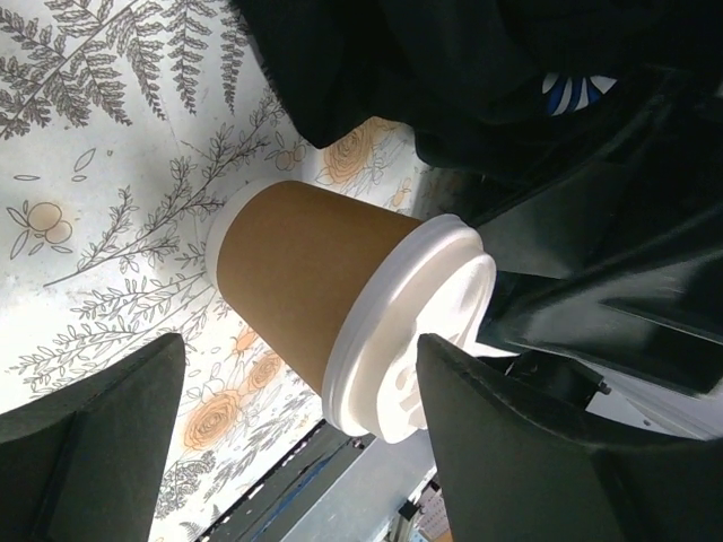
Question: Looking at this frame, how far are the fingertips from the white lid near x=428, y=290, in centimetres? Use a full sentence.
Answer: Measured at the fingertips, my distance to the white lid near x=428, y=290 is 4.2 centimetres.

